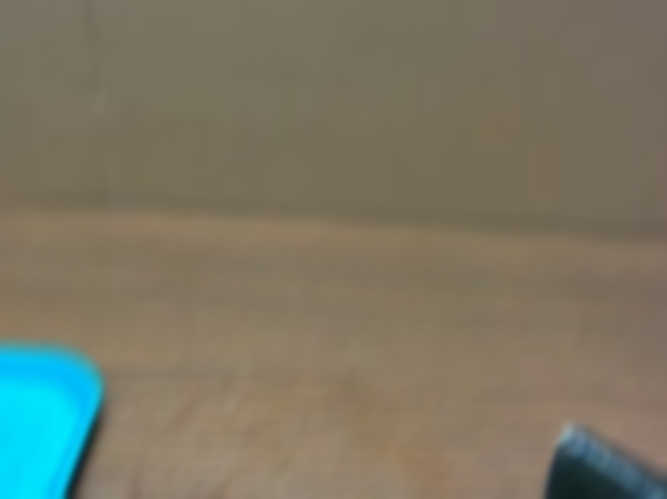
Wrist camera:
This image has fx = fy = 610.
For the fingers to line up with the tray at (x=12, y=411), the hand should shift 142 mm to the left.
